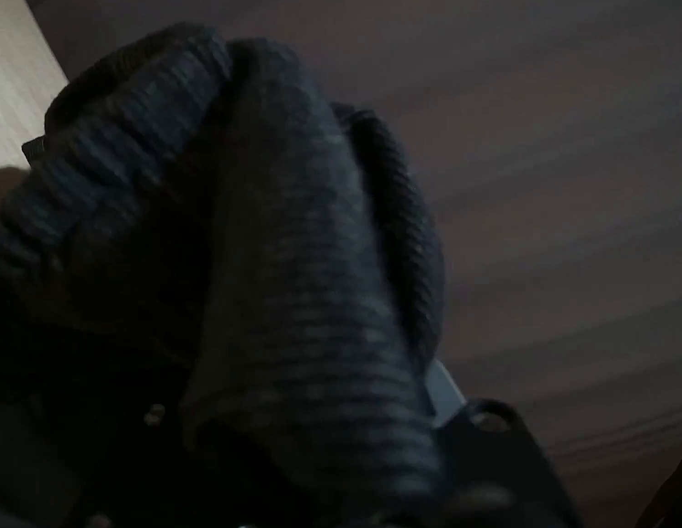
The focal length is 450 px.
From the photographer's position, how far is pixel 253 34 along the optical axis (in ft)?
2.31

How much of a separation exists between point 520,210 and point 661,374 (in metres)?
0.58

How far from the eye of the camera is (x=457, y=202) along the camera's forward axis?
0.83m

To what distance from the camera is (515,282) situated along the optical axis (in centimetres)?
90.1

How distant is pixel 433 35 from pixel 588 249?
0.51m

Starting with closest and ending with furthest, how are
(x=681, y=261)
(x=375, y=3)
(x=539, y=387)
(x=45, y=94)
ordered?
(x=45, y=94), (x=375, y=3), (x=681, y=261), (x=539, y=387)

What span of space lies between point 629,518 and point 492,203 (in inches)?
49.80

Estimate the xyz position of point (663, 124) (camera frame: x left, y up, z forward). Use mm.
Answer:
(-565, 233, 701)

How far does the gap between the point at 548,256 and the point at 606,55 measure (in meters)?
0.39

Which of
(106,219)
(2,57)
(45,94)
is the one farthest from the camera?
(45,94)

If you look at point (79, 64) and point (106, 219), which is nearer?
point (106, 219)

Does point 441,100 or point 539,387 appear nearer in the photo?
point 441,100

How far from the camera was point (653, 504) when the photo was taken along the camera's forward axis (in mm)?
1032

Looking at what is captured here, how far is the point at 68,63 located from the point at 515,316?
1037mm

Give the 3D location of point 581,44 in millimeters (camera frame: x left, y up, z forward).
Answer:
(-396, 349, 654)

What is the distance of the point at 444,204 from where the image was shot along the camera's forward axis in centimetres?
83.4

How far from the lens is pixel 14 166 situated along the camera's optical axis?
22.2 centimetres

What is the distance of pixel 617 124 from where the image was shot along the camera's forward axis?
714 mm

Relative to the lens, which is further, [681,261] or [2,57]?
[681,261]

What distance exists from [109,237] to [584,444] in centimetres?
136.3

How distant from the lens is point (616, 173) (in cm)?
75.6

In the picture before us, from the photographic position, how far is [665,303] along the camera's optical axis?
0.89m

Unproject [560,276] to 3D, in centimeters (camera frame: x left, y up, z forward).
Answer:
(-43.9, -3.1, 88.1)
